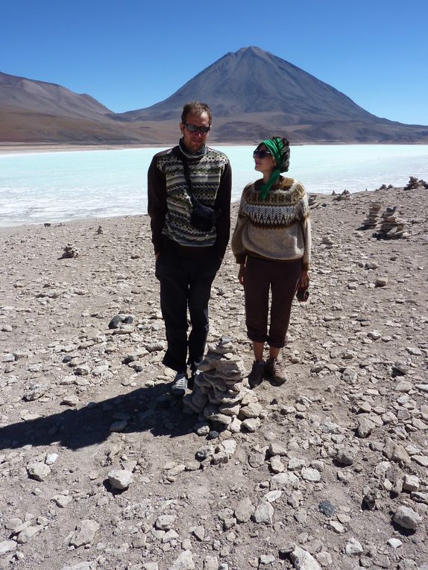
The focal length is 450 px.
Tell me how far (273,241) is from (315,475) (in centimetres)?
131

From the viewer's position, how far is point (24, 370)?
3391 mm

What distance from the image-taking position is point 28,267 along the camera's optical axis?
6.54 m

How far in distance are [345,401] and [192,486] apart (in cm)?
116

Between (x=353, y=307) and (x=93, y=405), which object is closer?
(x=93, y=405)

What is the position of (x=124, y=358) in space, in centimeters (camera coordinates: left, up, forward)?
(70, -58, 352)

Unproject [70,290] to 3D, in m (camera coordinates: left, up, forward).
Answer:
(1.69, -0.06, 5.29)

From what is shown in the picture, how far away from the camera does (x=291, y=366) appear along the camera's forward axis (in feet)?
11.0

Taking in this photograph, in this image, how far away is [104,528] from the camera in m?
2.01

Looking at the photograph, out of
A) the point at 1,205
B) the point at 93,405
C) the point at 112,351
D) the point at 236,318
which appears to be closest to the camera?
the point at 93,405

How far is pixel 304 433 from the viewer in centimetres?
260

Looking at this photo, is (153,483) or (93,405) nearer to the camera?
(153,483)

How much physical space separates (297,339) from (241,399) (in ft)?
3.67

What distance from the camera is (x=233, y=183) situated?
691 inches

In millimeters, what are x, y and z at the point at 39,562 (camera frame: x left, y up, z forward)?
(721, -1149, 1866)

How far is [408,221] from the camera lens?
26.1ft

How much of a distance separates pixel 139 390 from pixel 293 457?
3.89 feet

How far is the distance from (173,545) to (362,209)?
8.87 meters

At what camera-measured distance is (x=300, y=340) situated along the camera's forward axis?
376cm

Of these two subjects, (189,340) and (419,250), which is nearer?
(189,340)

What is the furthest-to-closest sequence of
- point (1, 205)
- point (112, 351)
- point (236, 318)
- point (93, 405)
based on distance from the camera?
point (1, 205), point (236, 318), point (112, 351), point (93, 405)

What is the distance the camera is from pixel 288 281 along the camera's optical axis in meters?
2.84

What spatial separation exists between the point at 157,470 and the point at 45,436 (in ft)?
2.51
